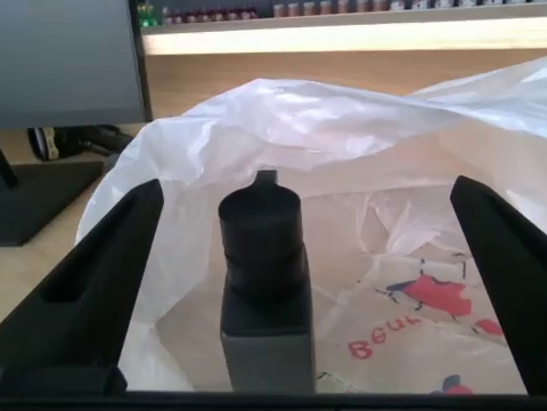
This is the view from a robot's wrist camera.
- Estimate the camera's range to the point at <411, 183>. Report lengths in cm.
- ~30.1 centimetres.
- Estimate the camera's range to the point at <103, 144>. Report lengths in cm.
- ~54.2 centimetres.
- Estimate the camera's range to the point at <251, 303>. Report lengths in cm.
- ~14.3 centimetres.
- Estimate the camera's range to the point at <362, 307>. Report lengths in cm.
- ~26.6 centimetres.
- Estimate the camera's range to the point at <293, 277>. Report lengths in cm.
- ~14.2 centimetres.
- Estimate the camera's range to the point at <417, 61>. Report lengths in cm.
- ~28.9 centimetres.
